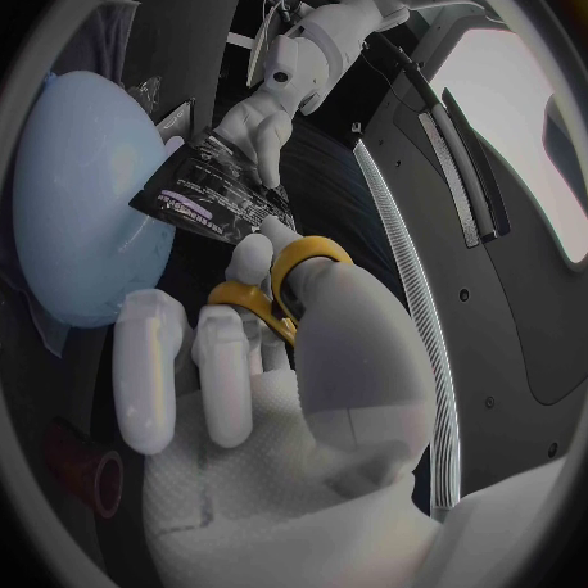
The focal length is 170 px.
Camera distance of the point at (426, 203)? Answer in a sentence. In this image, the depth of the point at (426, 203) is roughly 122.5 cm.
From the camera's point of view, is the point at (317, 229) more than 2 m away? No.
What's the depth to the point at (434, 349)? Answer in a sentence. The point at (434, 349) appears at a camera distance of 103.5 cm.
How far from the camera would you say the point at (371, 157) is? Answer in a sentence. The camera sees the point at (371, 157) at a depth of 200.1 cm.
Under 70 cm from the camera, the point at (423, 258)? No.
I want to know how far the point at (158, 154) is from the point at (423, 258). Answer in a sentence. Going straight from the point at (158, 154) to the point at (423, 258) covers 167.5 cm.
